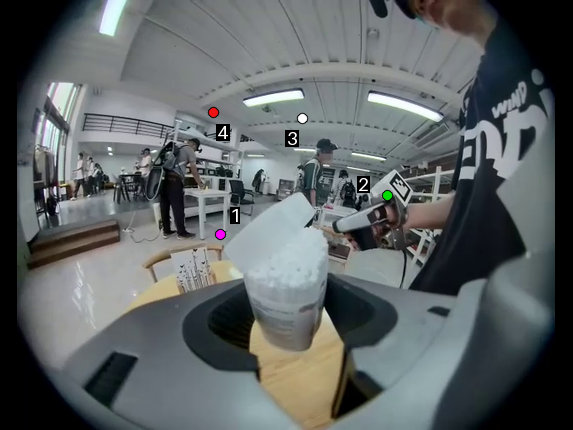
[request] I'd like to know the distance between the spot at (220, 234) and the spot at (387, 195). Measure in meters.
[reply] That's roughly 2.46 meters.
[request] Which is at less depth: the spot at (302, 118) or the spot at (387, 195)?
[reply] That would be the spot at (387, 195).
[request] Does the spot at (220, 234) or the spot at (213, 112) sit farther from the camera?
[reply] the spot at (213, 112)
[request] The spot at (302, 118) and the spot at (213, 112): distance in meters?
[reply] That's roughly 2.46 meters.
